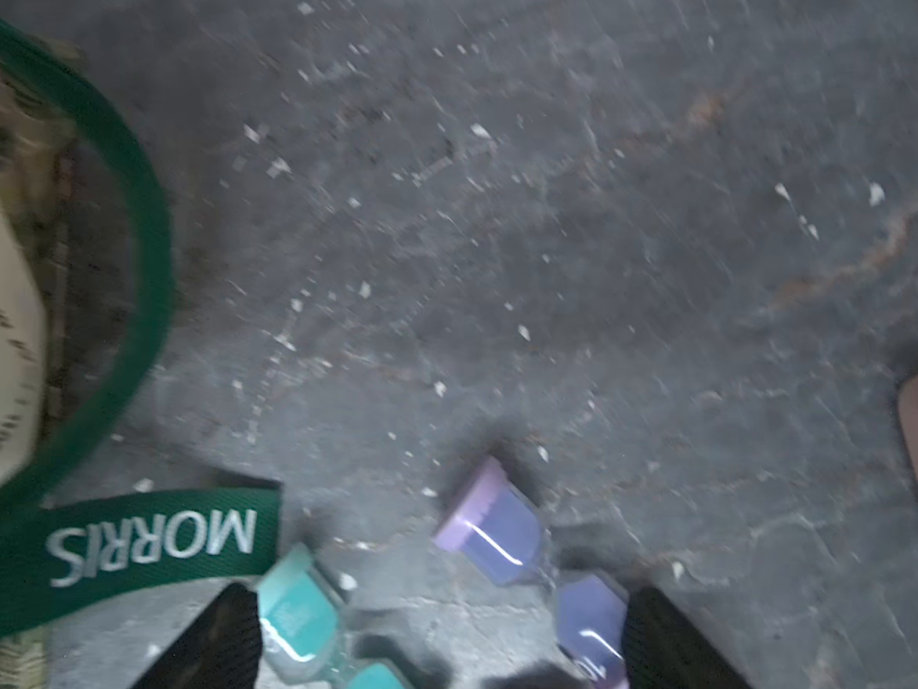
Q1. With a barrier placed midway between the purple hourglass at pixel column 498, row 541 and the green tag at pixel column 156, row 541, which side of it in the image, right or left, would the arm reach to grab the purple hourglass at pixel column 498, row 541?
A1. Right.

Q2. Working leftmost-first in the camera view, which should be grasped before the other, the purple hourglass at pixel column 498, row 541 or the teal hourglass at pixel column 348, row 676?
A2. The teal hourglass.

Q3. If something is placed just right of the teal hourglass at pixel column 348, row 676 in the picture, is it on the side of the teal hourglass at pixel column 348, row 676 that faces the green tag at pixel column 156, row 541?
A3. No.

